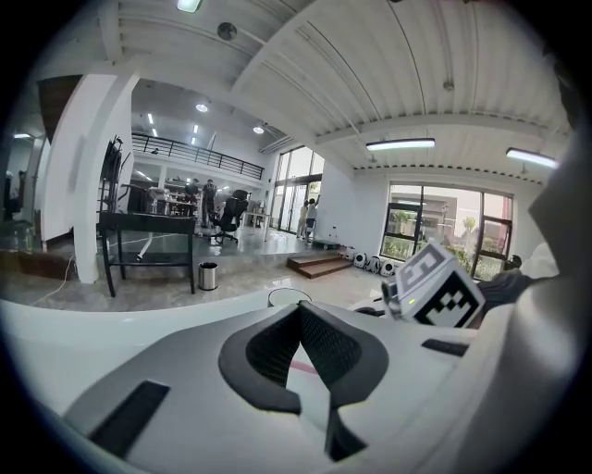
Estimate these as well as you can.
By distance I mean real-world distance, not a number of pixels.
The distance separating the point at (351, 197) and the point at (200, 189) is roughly 5.18 meters.
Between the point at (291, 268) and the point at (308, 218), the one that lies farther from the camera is the point at (308, 218).
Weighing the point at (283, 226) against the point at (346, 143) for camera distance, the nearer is the point at (346, 143).
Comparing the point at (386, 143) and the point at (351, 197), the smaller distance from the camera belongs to the point at (386, 143).
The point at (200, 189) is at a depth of 4.36 meters.
